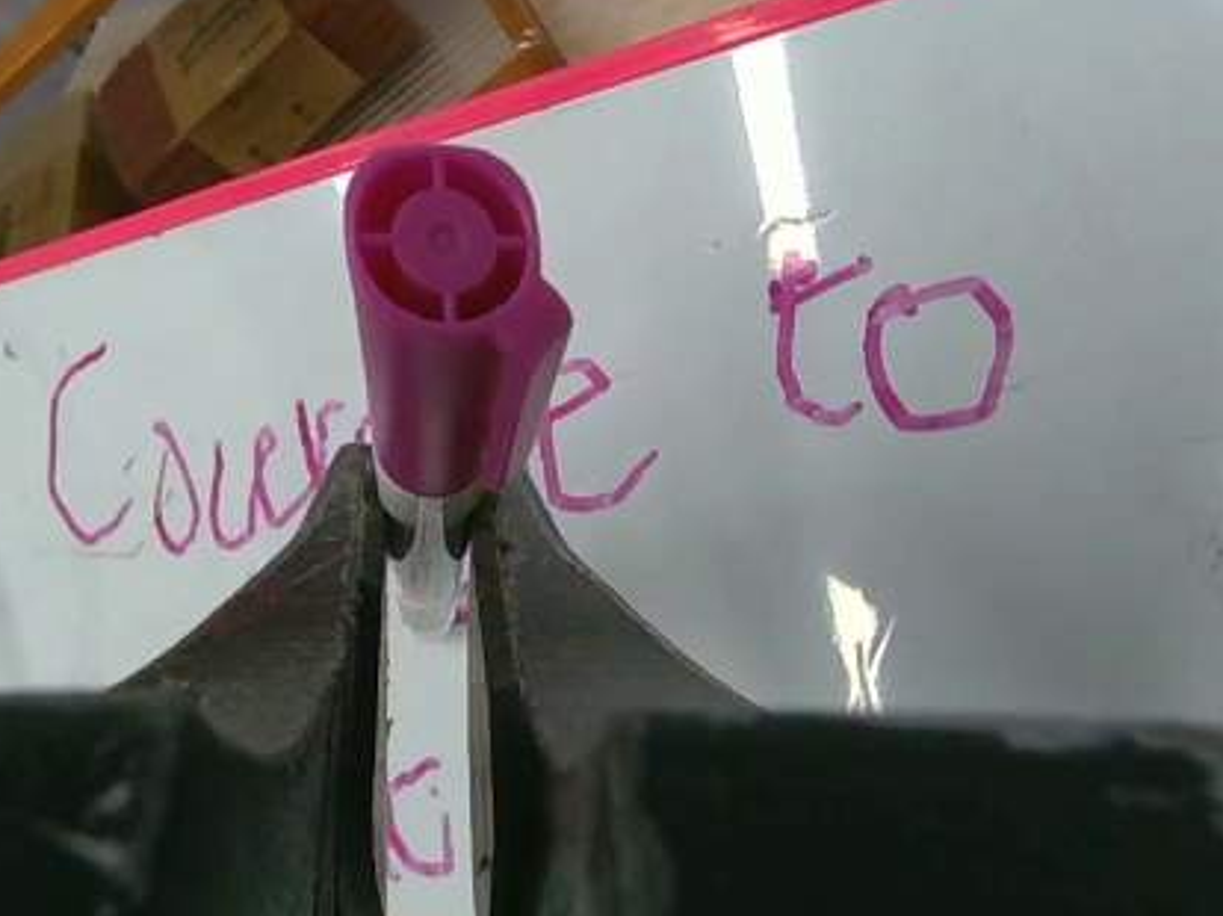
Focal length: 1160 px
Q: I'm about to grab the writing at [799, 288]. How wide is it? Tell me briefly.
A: The true width of the writing at [799, 288] is 2.0 centimeters.
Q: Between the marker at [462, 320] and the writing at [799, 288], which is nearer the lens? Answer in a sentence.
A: In this photo, of the writing at [799, 288] and the marker at [462, 320], the one closer to the camera is the marker.
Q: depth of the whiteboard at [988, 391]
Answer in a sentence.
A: From where the picture was taken, the whiteboard at [988, 391] is about 16.6 centimeters away.
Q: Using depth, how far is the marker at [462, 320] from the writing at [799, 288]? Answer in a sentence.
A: The segment joining the marker at [462, 320] and the writing at [799, 288] has a length of 11.8 centimeters.
